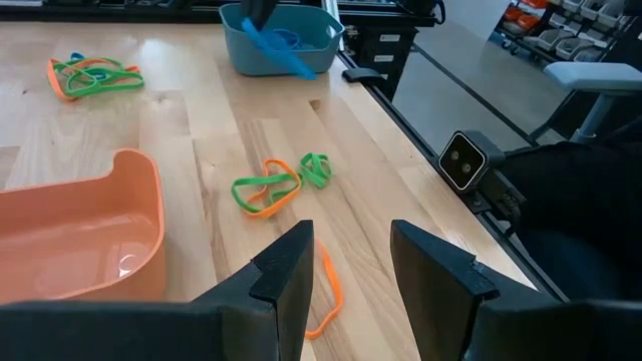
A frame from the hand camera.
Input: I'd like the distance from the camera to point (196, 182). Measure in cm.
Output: Roughly 28.2 centimetres.
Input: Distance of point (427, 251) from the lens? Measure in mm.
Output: The camera is 79 millimetres from point (427, 251).
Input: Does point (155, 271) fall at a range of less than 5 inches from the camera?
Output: Nope
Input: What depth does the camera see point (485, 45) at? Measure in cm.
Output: Looks like 319.2 centimetres.
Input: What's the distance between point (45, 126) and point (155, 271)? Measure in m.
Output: Around 0.236 metres.
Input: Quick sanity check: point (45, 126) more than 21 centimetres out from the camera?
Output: Yep
